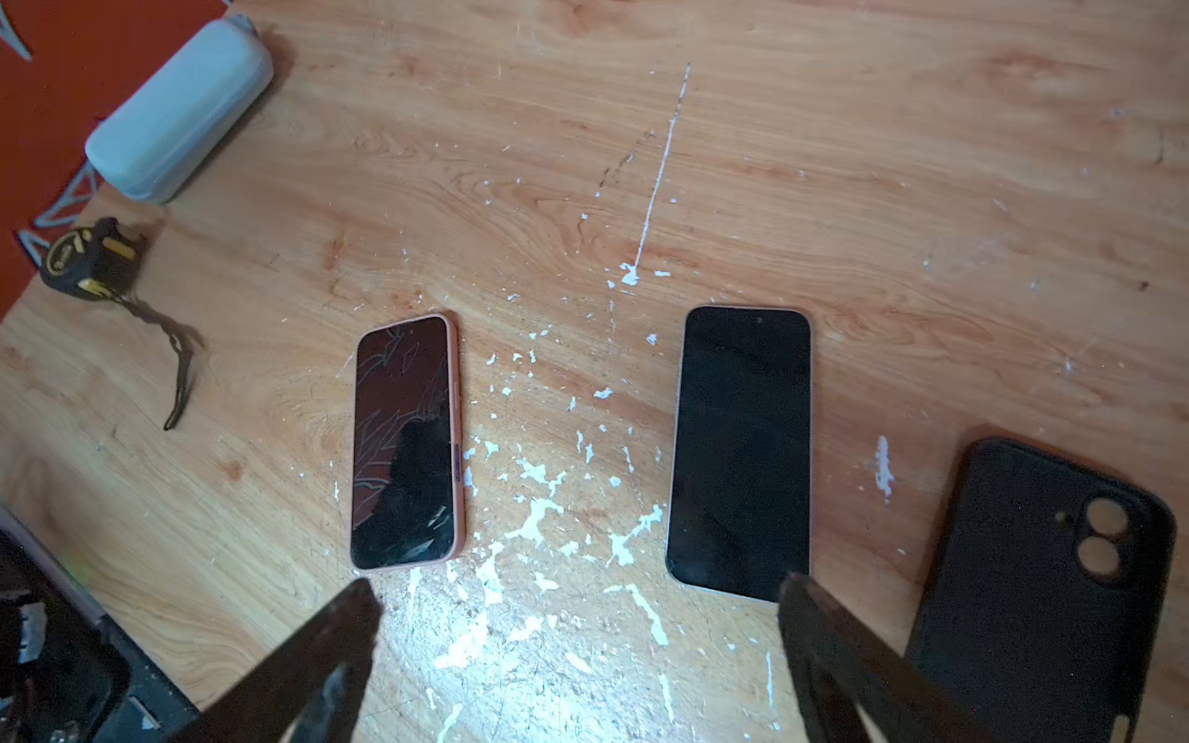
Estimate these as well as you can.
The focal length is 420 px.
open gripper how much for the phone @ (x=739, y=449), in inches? About 2.8 in.
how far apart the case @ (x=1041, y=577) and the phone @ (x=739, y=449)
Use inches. About 5.4 in.
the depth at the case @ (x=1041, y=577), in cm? About 19.0 cm.
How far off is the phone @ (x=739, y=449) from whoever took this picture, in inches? About 8.9 in.
